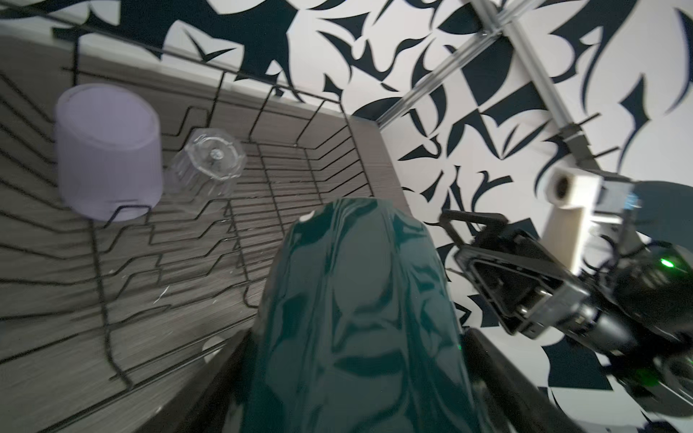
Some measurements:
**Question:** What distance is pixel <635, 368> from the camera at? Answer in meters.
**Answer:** Estimated at 0.231 meters.

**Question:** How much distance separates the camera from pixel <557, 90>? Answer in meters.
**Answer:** About 0.587 meters from the camera.

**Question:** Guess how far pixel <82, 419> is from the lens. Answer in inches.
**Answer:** I'd estimate 9.1 inches.

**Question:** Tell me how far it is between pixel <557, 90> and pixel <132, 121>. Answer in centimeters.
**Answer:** 80.6 centimeters

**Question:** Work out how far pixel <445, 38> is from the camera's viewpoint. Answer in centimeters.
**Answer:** Around 65.3 centimeters.

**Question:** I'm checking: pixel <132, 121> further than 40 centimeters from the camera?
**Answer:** no

